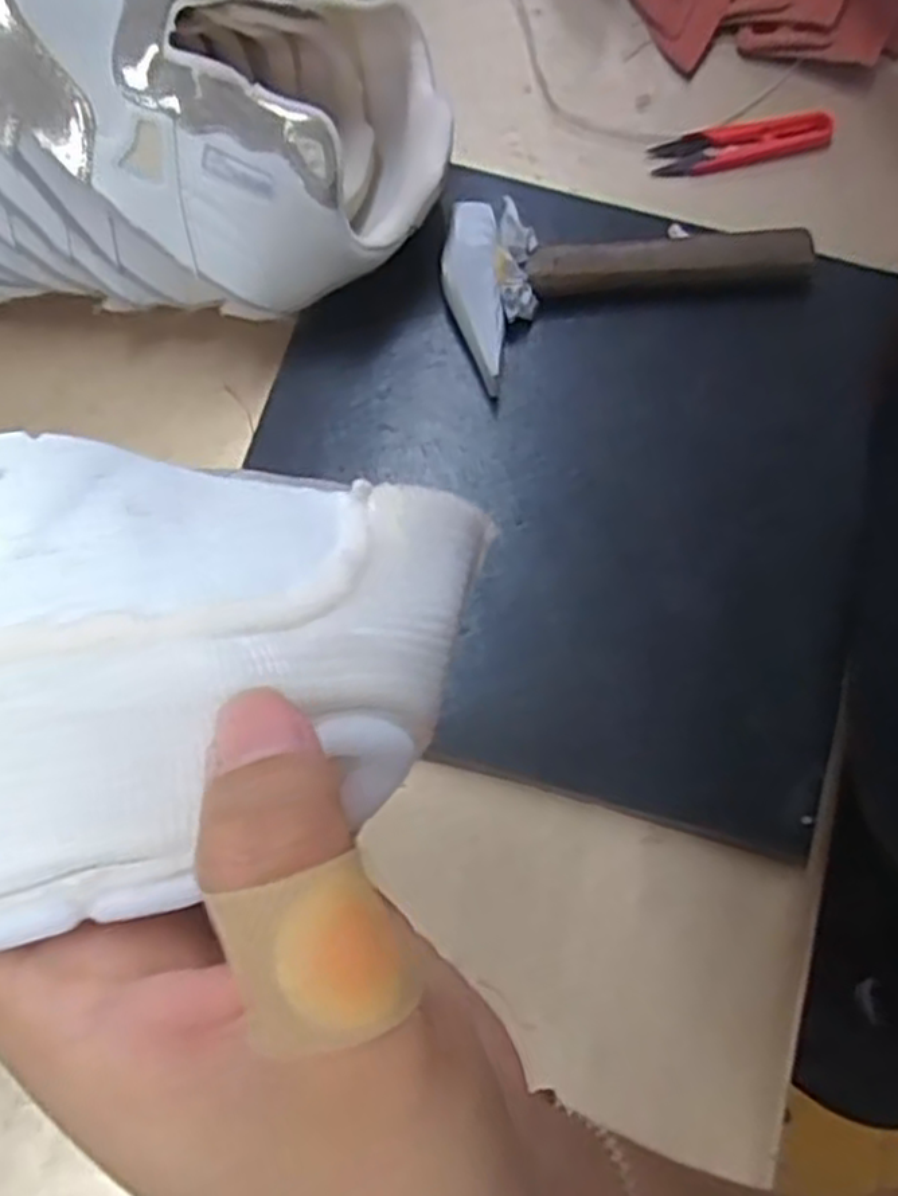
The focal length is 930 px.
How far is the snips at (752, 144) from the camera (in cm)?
52.9
